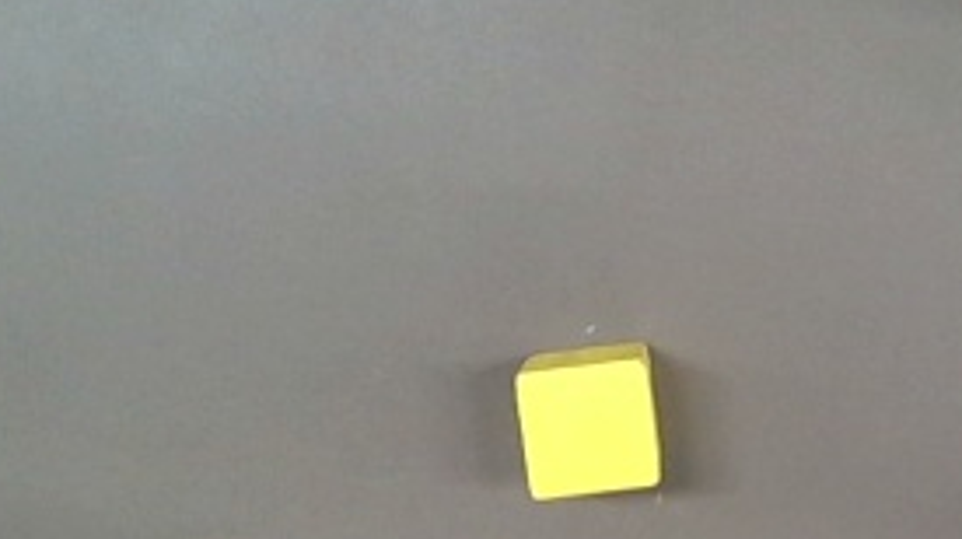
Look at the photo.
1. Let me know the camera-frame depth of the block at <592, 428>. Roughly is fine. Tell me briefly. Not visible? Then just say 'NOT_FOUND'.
Estimated at 510 mm.
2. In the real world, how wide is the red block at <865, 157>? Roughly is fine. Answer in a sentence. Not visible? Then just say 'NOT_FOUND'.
NOT_FOUND
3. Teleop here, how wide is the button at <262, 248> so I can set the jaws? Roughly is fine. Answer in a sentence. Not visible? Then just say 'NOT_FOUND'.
NOT_FOUND
